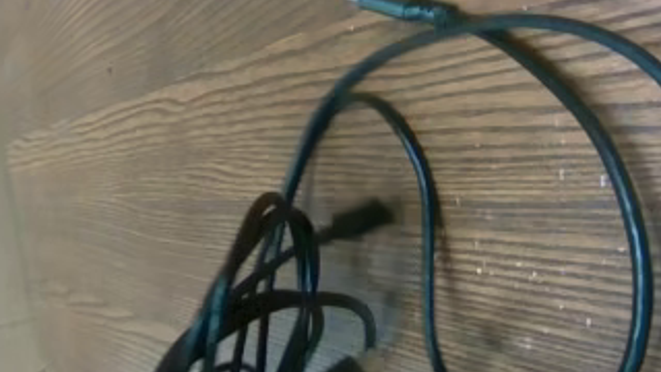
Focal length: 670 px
How far away from the viewer does the spot at pixel (257,131) sit? Round it.
Answer: 34 cm
Taking depth into account, what's the distance between the spot at pixel (575,52) and the spot at pixel (325,27)? Round it.
Answer: 11 cm
How far into the scene is the spot at pixel (222,27), counting from the camera? Round it.
Answer: 35 cm
Is it more than 18 cm from the camera to the spot at pixel (418,300)?
Answer: Yes
Which is the far one, the spot at pixel (575,52) or the spot at pixel (325,27)?
Answer: The spot at pixel (325,27)
